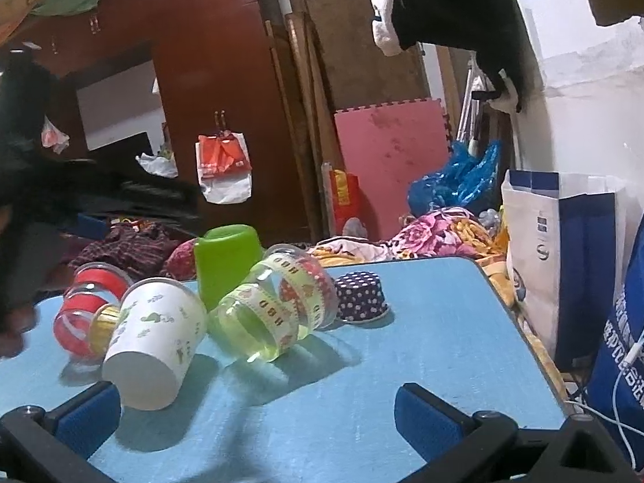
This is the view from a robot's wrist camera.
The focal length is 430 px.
Dragging the white paper bag at (553, 246) to the left in the image: away from the centre or toward the centre?
toward the centre
If a zoomed-in crop is centered on the dark polka-dot cupcake liner and I want it on the green cup at (227, 263) instead, which way do I slide the crop, left or right?
left
If the image is cropped to the columns between its left edge and the dark polka-dot cupcake liner's center, is the white patterned paper cup at (154, 341)'s center inside the crop?
yes
After a left-right mirror of this image, would the part of the white paper bag at (553, 246) sit in the left or right half?
left
